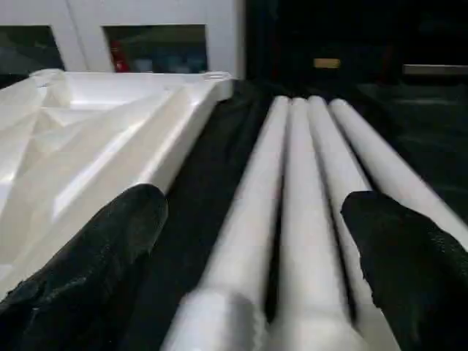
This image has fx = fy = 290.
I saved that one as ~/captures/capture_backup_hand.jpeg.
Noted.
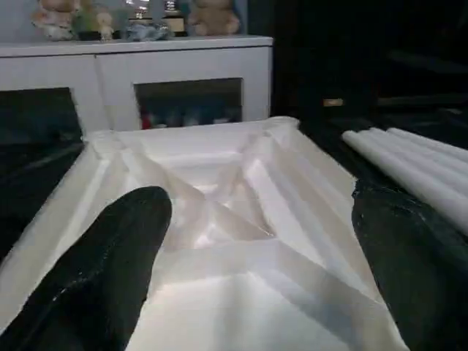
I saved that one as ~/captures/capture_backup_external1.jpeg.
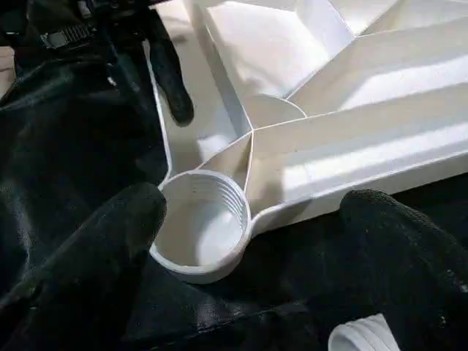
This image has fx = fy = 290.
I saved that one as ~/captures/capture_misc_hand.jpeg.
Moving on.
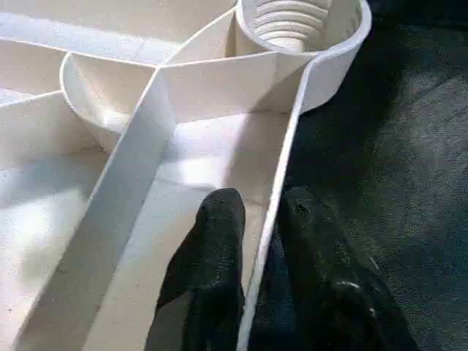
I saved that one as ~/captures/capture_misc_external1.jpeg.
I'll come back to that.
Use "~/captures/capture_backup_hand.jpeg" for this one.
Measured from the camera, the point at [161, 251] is 9.9 inches away.
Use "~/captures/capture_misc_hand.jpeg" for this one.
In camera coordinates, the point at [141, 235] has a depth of 3.0 inches.
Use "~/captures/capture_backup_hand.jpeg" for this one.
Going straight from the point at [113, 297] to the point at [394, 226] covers 2.8 inches.
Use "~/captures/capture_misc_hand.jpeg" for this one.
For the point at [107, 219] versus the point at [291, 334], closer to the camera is the point at [107, 219].
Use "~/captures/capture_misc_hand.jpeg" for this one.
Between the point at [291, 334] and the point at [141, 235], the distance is 3.9 inches.
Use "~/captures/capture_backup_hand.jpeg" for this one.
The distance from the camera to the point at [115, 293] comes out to 2.6 inches.
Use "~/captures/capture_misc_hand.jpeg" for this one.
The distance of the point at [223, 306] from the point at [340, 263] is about 2.6 inches.
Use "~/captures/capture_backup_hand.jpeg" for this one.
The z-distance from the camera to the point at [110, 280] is 2.5 inches.
